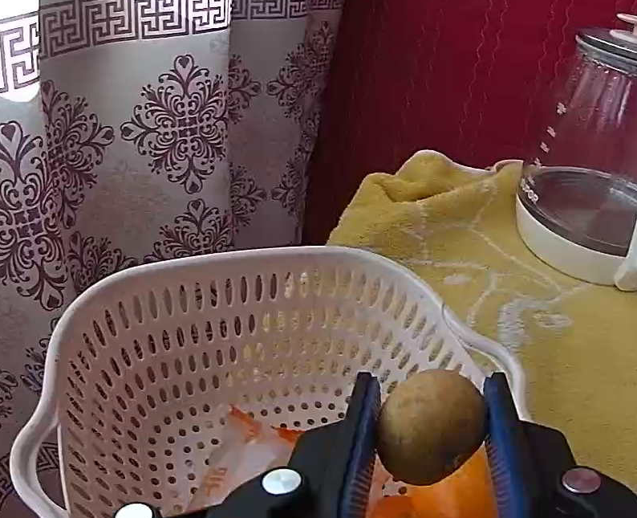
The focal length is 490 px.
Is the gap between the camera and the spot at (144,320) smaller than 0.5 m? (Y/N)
Y

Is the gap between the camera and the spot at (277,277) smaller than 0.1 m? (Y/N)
N

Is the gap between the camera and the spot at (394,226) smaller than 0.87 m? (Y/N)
Y

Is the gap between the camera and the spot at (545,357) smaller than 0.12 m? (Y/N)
N

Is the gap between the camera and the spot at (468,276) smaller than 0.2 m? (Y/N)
N

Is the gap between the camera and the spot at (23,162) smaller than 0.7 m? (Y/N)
Y

